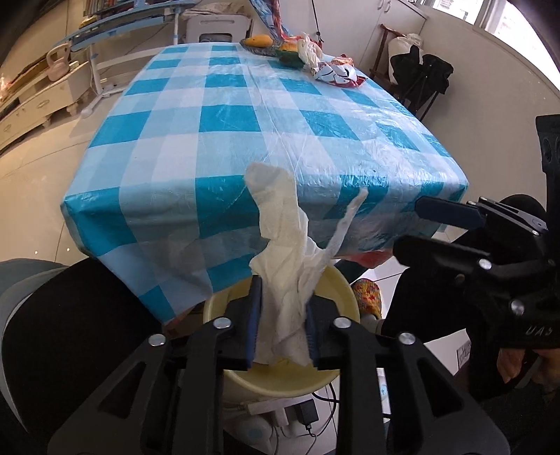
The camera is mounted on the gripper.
How far would I have to move to get from the point at 342,158 to the point at 221,232 in a straight line? Use cm. No need to be exact.

12 centimetres.

Find the distance between the point at 112,172 and the point at 289,333. Use cm. No need to be exact.

17 centimetres.

Which is more close to camera, the point at 267,282 or the point at 244,48?

The point at 267,282.

How much further away from here is the point at 221,232 than the point at 289,333? Use cm. No need to be exact.

7 centimetres.

camera to the point at 159,93 distance pls
Use cm. No need to be exact.

20 centimetres.

Less than 7 centimetres between the lens and the point at 342,158?

No.

The point at 112,172 closer than 20 centimetres to the lens?

Yes.

